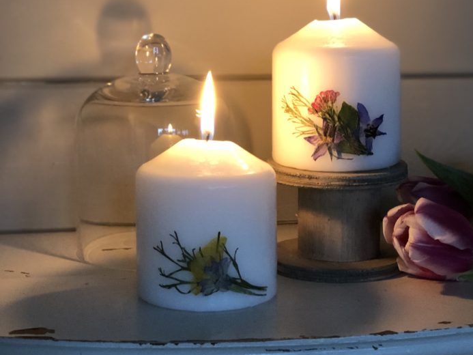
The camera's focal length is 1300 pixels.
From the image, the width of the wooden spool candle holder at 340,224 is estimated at eight centimetres.
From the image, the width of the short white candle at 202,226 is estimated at seven centimetres.
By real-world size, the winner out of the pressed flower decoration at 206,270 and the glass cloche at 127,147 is the glass cloche.
